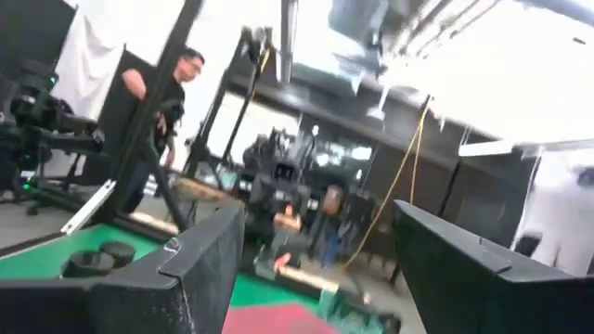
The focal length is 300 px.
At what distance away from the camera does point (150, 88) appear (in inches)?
29.10

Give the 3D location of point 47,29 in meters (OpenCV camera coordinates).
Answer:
(-1.460, -0.804, 1.762)

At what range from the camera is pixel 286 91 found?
435.5 cm

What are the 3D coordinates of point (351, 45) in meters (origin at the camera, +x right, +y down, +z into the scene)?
(0.693, -1.482, 3.728)

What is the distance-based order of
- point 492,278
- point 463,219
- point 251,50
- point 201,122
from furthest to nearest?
point 463,219
point 251,50
point 201,122
point 492,278

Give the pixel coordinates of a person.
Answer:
(172, 88)

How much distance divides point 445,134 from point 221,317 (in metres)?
4.757

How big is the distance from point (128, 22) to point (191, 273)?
9.439ft

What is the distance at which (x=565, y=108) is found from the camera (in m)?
3.424

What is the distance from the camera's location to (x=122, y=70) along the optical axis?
223.6 cm

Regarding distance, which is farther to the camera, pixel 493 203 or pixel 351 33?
pixel 493 203

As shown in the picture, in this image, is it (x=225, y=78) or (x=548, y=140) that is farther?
(x=548, y=140)

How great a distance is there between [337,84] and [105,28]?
9.640 ft

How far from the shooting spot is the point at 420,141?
169.29 inches

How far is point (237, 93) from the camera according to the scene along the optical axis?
3.803 m

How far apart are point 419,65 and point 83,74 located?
343.2 cm

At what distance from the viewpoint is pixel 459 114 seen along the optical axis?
4206mm

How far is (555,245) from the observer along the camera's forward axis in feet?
12.711
